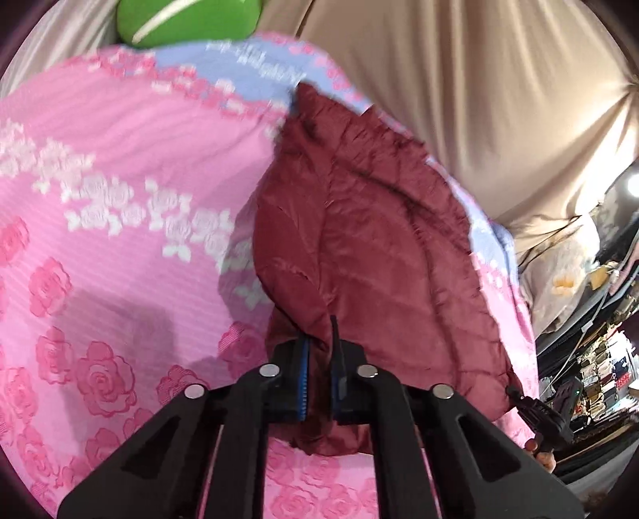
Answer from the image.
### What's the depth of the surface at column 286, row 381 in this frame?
The camera is 77 millimeters from the surface at column 286, row 381.

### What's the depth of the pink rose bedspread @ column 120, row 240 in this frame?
The camera is 136 millimeters from the pink rose bedspread @ column 120, row 240.

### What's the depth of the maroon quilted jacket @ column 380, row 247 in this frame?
The camera is 284 millimeters from the maroon quilted jacket @ column 380, row 247.

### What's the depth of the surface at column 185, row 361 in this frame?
The camera is 123 millimeters from the surface at column 185, row 361.

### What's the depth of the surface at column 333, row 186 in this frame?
The camera is 306 millimeters from the surface at column 333, row 186.

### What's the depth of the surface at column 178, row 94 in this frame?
The camera is 250 millimeters from the surface at column 178, row 94.

